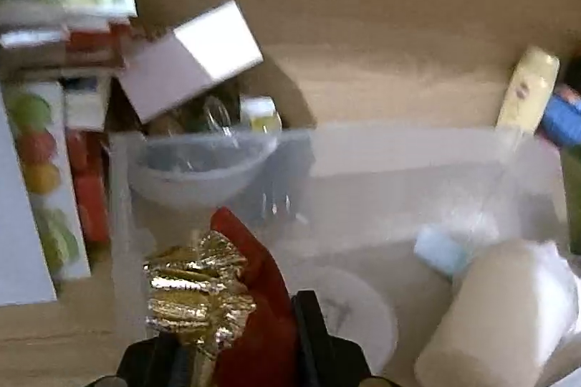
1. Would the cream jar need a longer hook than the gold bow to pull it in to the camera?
Yes
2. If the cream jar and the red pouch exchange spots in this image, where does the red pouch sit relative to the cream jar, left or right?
Right
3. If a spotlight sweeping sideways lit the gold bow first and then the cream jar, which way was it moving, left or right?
Right
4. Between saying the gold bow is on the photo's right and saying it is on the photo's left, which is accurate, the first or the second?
The second
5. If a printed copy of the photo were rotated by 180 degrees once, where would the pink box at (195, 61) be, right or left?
Right
